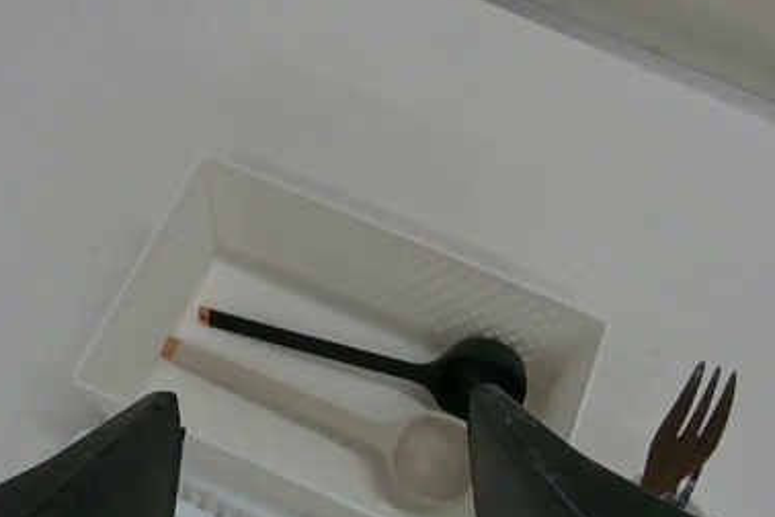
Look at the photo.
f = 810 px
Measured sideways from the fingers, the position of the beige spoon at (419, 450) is four centimetres to the right.
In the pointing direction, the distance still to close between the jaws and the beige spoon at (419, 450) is thirteen centimetres.
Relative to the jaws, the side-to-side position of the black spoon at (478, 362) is seven centimetres to the right.
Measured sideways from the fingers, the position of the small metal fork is fourteen centimetres to the right.
